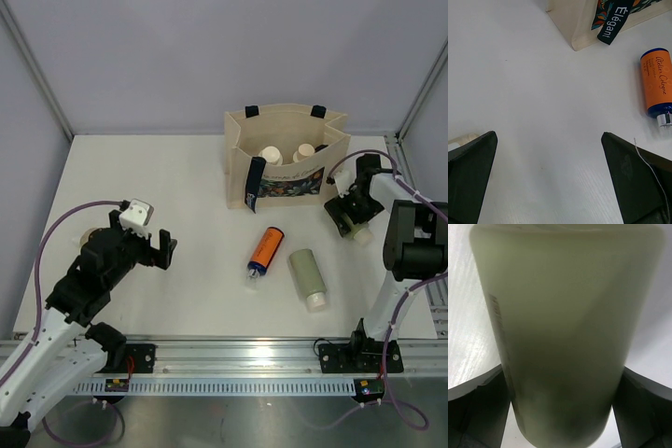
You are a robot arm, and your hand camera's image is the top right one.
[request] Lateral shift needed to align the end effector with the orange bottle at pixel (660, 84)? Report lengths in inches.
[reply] 8.0 inches right.
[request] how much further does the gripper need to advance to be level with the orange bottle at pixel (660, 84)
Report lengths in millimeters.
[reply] ~181 millimeters.
